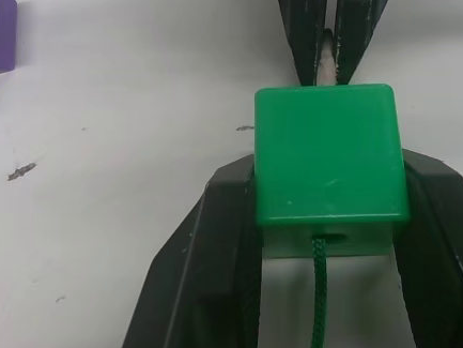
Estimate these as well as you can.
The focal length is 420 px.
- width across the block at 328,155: 1 inch
